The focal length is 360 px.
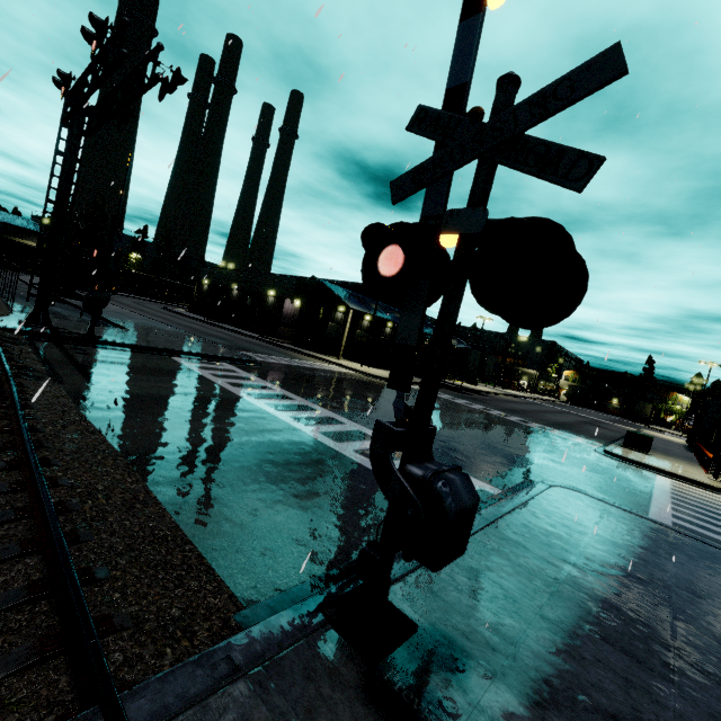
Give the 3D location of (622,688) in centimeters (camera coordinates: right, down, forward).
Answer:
(249, 313, 343)

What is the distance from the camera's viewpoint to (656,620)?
185 inches

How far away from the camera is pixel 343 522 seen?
574 cm

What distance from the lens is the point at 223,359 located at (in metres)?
18.9

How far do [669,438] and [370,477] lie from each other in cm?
5012

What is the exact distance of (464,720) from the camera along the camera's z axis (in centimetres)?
275

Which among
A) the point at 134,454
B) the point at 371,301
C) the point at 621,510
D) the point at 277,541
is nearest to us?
the point at 277,541

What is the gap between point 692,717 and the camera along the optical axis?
331 centimetres

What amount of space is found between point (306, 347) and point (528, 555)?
1442 inches

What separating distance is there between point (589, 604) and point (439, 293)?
4544 millimetres

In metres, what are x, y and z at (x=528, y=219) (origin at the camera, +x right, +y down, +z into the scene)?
(1.25, -1.05, 2.68)

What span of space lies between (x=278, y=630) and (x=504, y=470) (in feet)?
31.8

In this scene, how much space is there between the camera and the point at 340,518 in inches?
229

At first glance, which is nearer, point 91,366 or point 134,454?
point 134,454

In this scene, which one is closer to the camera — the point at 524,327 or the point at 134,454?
the point at 524,327

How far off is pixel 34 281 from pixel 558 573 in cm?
5600

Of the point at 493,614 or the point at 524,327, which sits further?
the point at 493,614

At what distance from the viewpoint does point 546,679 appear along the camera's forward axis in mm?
3318

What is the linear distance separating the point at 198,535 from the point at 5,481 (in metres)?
2.46

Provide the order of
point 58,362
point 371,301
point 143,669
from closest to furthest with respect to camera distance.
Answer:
point 143,669, point 58,362, point 371,301

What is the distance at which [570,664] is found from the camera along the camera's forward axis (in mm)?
3582

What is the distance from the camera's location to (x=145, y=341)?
56.8 ft

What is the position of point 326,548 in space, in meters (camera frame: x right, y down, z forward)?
(-0.47, 2.57, 4.95)
